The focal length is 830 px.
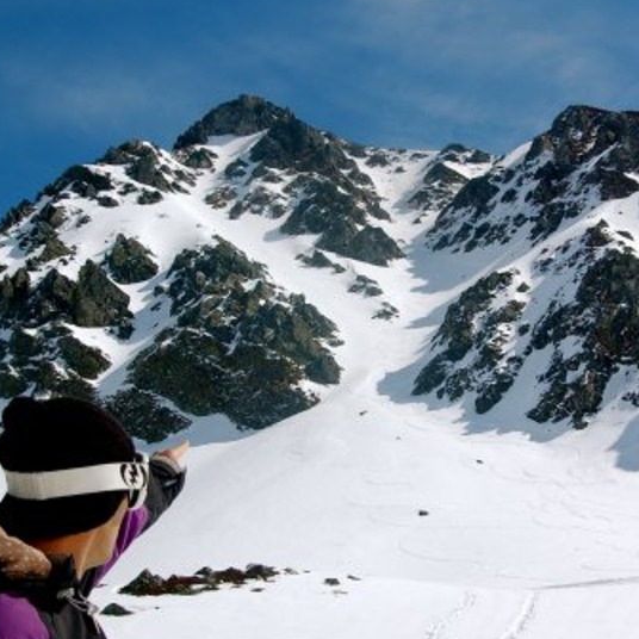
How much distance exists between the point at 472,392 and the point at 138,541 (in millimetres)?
32530

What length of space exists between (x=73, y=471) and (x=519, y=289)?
3075 inches

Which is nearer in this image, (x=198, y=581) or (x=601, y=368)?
(x=198, y=581)

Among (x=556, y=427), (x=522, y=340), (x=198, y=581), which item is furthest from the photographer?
(x=522, y=340)

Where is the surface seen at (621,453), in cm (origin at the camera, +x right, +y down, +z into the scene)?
(1939, 861, 5364)

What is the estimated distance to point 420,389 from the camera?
235ft

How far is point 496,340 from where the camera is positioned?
234 ft

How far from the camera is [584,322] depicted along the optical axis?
6681 cm

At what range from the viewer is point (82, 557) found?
2.37 meters

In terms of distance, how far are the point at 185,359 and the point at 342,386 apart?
14431 millimetres

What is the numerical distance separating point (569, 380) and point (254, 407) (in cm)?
2653

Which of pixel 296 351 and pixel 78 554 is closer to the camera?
pixel 78 554

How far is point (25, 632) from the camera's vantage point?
1.94 meters

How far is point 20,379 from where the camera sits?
7698 centimetres

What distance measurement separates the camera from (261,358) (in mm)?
75169

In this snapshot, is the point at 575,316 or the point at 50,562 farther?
the point at 575,316

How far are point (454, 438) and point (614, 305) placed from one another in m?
19.1

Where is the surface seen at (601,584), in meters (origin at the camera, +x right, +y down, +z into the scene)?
(8.06, 7.58, 23.90)

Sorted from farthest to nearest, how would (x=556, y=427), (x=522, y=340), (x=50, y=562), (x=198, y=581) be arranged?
(x=522, y=340)
(x=556, y=427)
(x=198, y=581)
(x=50, y=562)

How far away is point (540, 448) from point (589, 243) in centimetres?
2634

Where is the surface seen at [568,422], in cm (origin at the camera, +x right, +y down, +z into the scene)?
(1767, 733, 5940)

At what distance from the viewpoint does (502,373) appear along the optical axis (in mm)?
67912

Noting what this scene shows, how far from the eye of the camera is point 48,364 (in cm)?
7649
